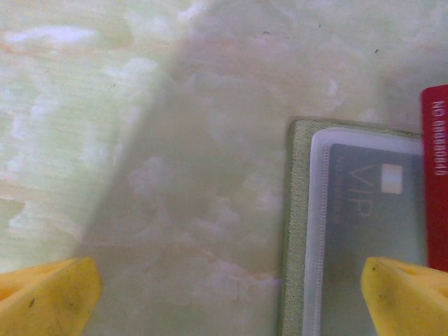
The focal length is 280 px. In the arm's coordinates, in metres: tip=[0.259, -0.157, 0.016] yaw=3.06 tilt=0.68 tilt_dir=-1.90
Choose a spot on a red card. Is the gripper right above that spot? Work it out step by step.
Red card: pixel (435, 175)
Spot straight below the gripper: (224, 250)
Offset right in the image ≈ 0.081 m
Offset up in the image ≈ 0.029 m
Image right, in the arm's axes = (cos(yaw), sin(yaw)) = (cos(3.06), sin(3.06)) = (-0.997, 0.082)
Image up, in the arm's axes = (-sin(yaw), cos(yaw)) = (-0.082, -0.997)
Move = offset right × image right + offset up × image up = 0.081 × (-0.997, 0.082) + 0.029 × (-0.082, -0.997) = (-0.083, -0.022) m
Target = tip + move = (0.259, -0.157) + (-0.083, -0.022) = (0.176, -0.179) m
Length of the move = √((-0.083)² + (-0.022)²) = 0.086 m
Lined up (within 0.02 m)? 0.086 ≥ 0.02, so no
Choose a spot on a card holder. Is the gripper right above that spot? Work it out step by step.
Card holder: pixel (297, 231)
Spot straight below the gripper: (224, 250)
Offset right in the image ≈ 0.029 m
Offset up in the image ≈ 0.006 m
Image right, in the arm's axes = (cos(yaw), sin(yaw)) = (cos(3.06), sin(3.06)) = (-0.997, 0.082)
Image up, in the arm's axes = (-sin(yaw), cos(yaw)) = (-0.082, -0.997)
Move = offset right × image right + offset up × image up = 0.029 × (-0.997, 0.082) + 0.006 × (-0.082, -0.997) = (-0.029, -0.004) m
Target = tip + move = (0.259, -0.157) + (-0.029, -0.004) = (0.230, -0.161) m
Length of the move = √((-0.029)² + (-0.004)²) = 0.029 m
Lined up (within 0.02 m)? 0.029 ≥ 0.02, so no
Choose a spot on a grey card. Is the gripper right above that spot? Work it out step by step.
Grey card: pixel (371, 210)
Spot straight below the gripper: (224, 250)
Offset right in the image ≈ 0.061 m
Offset up in the image ≈ 0.015 m
Image right, in the arm's axes = (cos(yaw), sin(yaw)) = (cos(3.06), sin(3.06)) = (-0.997, 0.082)
Image up, in the arm's axes = (-sin(yaw), cos(yaw)) = (-0.082, -0.997)
Move = offset right × image right + offset up × image up = 0.061 × (-0.997, 0.082) + 0.015 × (-0.082, -0.997) = (-0.062, -0.010) m
Target = tip + move = (0.259, -0.157) + (-0.062, -0.010) = (0.197, -0.167) m
Length of the move = √((-0.062)² + (-0.010)²) = 0.063 m
Lined up (within 0.02 m)? 0.063 ≥ 0.02, so no
